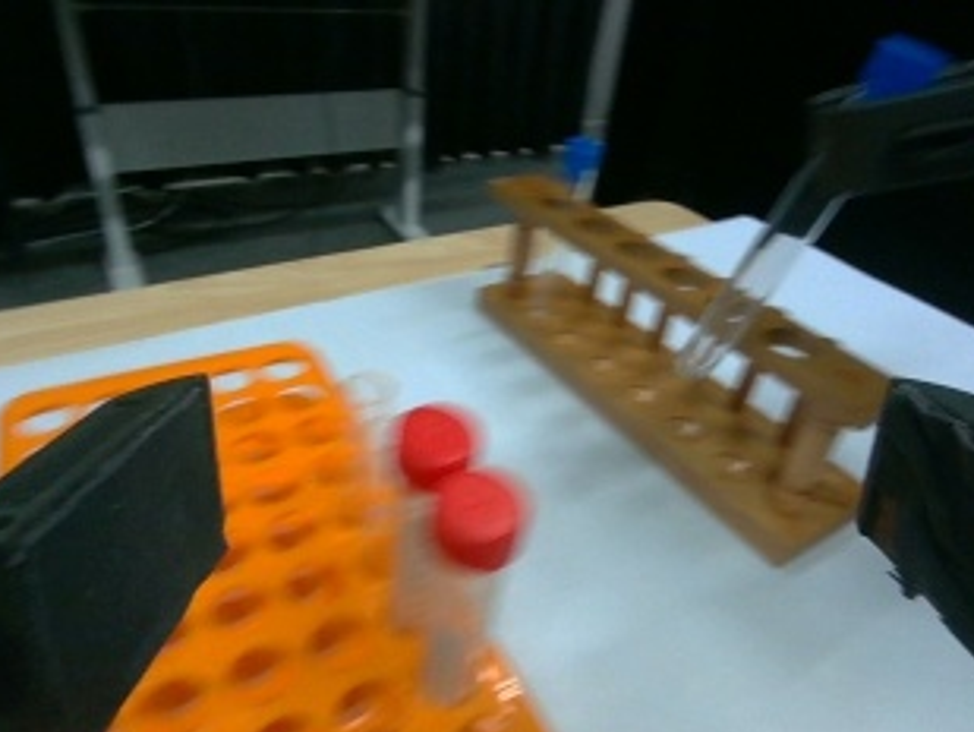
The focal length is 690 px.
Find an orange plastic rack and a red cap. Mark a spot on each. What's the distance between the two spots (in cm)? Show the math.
Orange plastic rack: pixel (282, 673), depth ≈ 18.7 cm
Red cap: pixel (483, 506), depth ≈ 14.1 cm
Offset across the image ≈ 7.7 cm
Depth offset = 18.7 - 14.1 = 4.6 cm
Total distance = √(offset across the image² + depth offset²) = √(7.7² + 4.6²) = 9.0 cm
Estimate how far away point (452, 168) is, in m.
2.478
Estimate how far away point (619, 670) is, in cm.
24.7
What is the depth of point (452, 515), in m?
0.139
